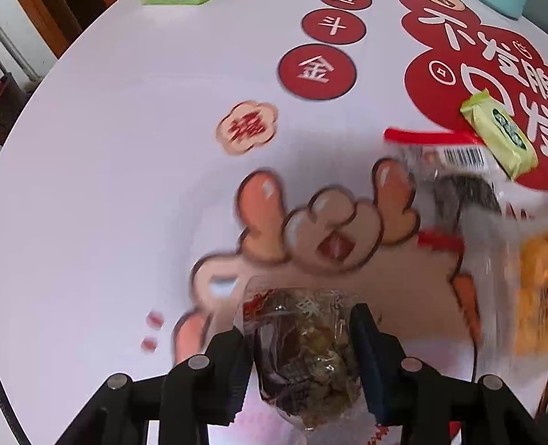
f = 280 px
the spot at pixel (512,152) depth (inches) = 5.3
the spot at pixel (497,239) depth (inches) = 3.6
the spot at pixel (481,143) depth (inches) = 6.0
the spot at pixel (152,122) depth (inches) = 6.6
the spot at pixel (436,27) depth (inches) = 7.8
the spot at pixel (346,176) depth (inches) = 5.9
